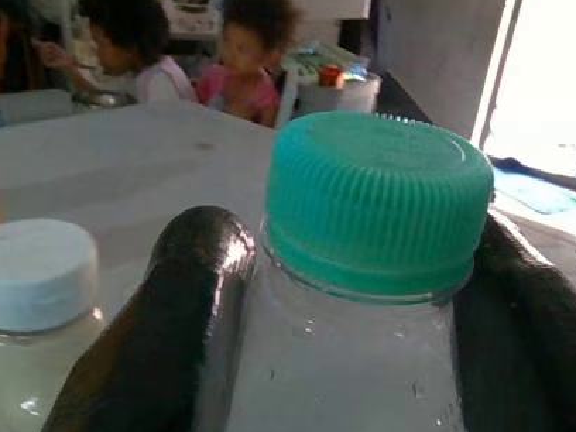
- The spot at [41, 394] farther than the spot at [380, 353] by?
(A) 10.6 centimetres (B) 19.9 centimetres
- A
- How far away does the spot at [233, 408] sit from the point where this was shot?
(A) 9.1 centimetres (B) 14.3 centimetres
- A
- What is the depth value of the spot at [397, 281]?
(A) 10.4 centimetres (B) 7.1 centimetres
- B
- Would the spot at [531, 336] be farther from the viewpoint than the spot at [84, 319]?
(A) Yes (B) No
- B
